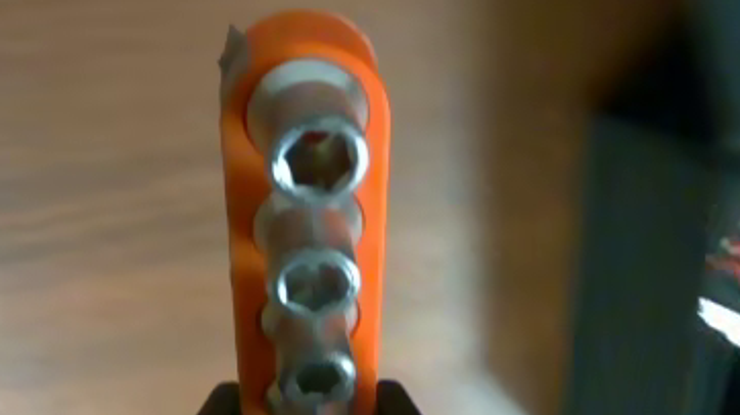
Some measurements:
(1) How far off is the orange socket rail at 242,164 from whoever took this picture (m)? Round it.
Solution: 0.07 m.
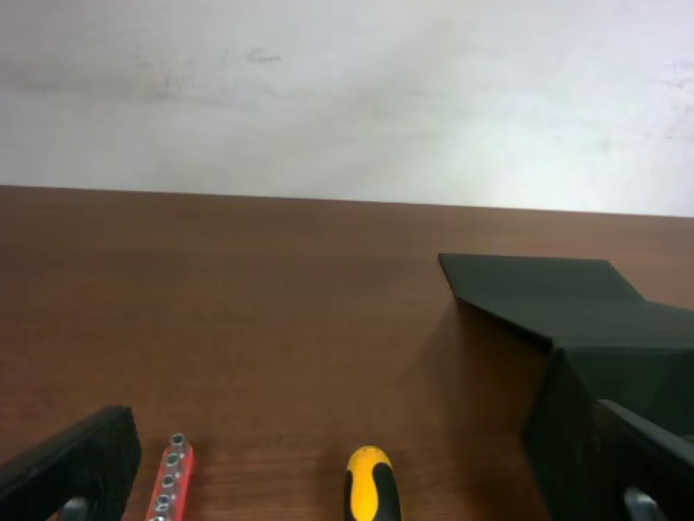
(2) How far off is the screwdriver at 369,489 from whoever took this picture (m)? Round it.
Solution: 0.24 m.
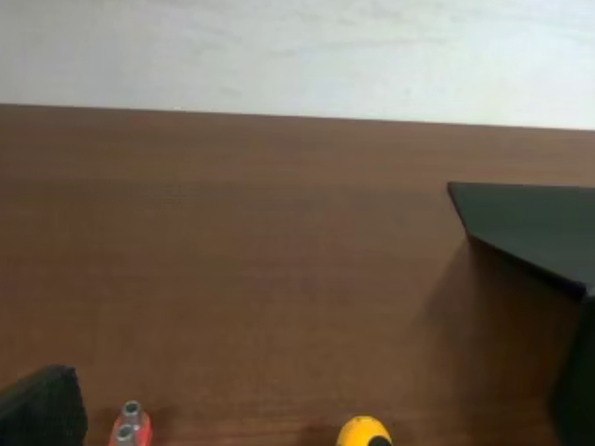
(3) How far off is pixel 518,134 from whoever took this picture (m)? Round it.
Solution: 0.62 m.
